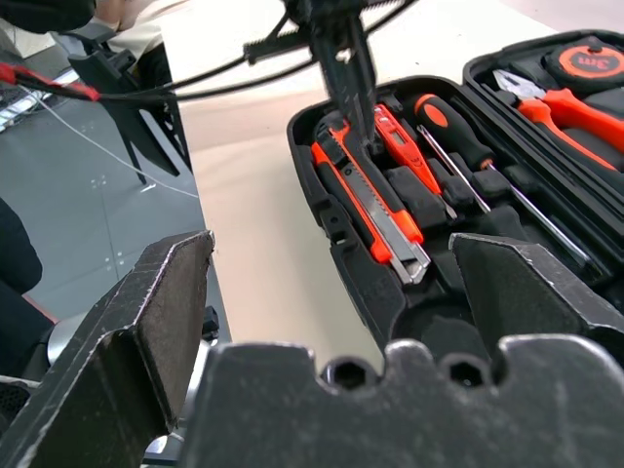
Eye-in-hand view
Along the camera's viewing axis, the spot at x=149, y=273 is 6.9 centimetres out.
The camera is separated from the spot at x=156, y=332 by 6.4 centimetres.
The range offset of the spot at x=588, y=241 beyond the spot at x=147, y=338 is 14.5 centimetres.
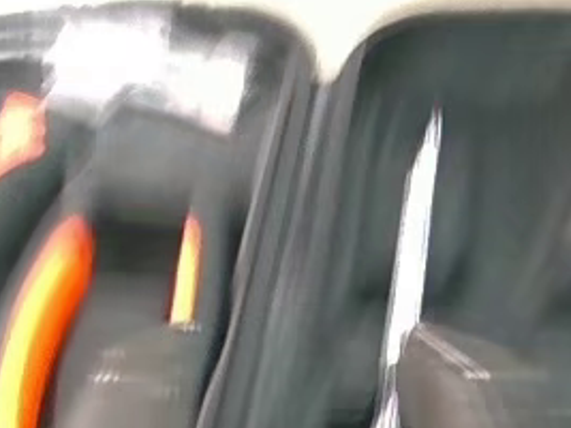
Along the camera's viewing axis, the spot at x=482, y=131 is 24.5 centimetres out.
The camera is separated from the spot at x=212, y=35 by 28.2 centimetres.
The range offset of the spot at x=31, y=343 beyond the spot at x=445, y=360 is 11.7 centimetres.
